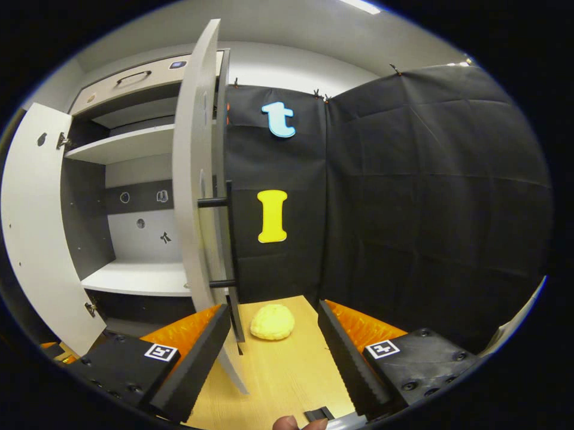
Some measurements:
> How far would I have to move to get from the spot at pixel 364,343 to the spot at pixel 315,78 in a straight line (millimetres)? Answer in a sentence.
The segment joining the spot at pixel 364,343 and the spot at pixel 315,78 has a length of 1703 millimeters.
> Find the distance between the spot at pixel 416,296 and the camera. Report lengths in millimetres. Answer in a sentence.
From where the picture was taken, the spot at pixel 416,296 is about 648 millimeters away.
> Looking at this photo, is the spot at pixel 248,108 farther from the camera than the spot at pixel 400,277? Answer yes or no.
yes
